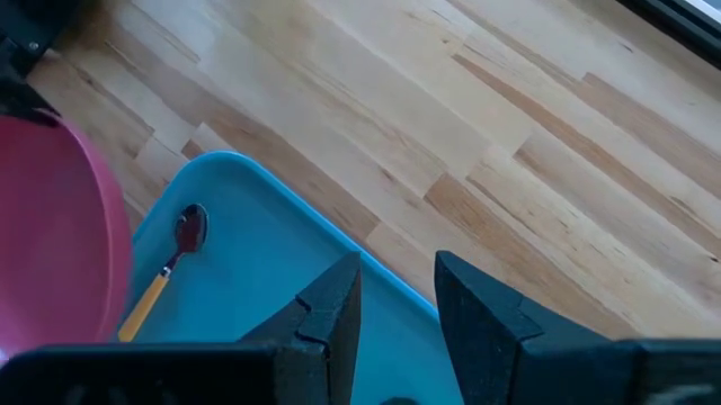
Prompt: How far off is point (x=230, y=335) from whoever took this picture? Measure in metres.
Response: 0.410 metres, roughly.

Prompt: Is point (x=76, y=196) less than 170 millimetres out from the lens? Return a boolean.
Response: False

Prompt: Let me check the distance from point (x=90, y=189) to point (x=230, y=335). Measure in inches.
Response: They're about 8.1 inches apart.

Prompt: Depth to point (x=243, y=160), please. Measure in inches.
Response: 15.4 inches from the camera.

